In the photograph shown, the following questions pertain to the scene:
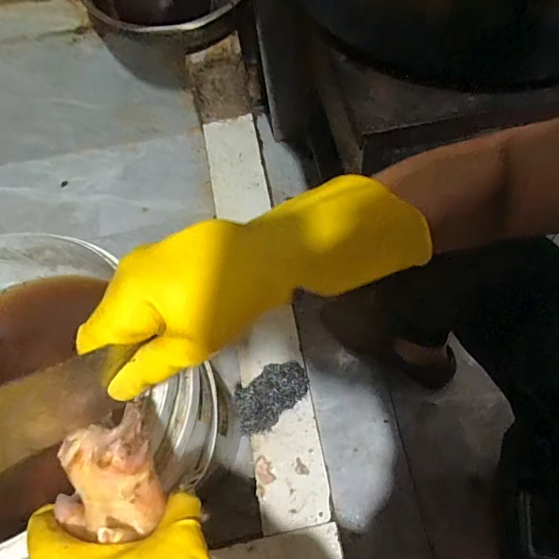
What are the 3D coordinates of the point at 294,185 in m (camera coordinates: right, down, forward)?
(0.041, -0.220, 1.068)

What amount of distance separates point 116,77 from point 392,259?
810mm

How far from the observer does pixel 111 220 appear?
0.96 metres

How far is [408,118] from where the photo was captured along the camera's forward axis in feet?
1.68

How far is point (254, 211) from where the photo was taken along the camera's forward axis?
0.76 metres

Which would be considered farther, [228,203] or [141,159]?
[141,159]

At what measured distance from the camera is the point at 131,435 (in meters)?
0.30

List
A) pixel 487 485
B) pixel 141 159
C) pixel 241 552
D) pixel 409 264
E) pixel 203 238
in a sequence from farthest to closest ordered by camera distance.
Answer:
pixel 141 159 → pixel 487 485 → pixel 241 552 → pixel 409 264 → pixel 203 238

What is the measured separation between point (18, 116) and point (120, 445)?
35.90 inches

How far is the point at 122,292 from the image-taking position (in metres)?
0.26

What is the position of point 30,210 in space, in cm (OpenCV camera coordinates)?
(-51.8, -13.8, 99.7)

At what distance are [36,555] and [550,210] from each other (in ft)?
1.41

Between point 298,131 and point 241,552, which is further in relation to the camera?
point 298,131

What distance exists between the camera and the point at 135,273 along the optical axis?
0.27m

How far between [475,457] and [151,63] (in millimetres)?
954

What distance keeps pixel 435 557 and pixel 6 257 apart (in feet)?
2.52

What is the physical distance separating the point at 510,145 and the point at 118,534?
0.38m

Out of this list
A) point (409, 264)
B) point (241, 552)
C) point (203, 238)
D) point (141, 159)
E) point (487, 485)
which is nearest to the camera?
point (203, 238)

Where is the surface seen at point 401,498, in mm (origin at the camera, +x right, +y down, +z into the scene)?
(220, 394, 727)

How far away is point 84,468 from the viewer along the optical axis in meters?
0.30

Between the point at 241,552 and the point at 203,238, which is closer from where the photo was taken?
the point at 203,238

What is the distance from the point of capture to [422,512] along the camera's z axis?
0.72 m

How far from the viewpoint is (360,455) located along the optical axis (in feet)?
2.49
